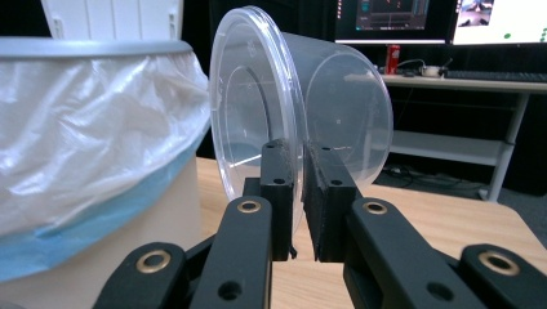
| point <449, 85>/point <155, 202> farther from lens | Point <449, 85>. |
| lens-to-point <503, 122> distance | 5 feet. |
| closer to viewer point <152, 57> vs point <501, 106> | Point <152, 57>. |
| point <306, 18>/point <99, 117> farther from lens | Point <306, 18>. |
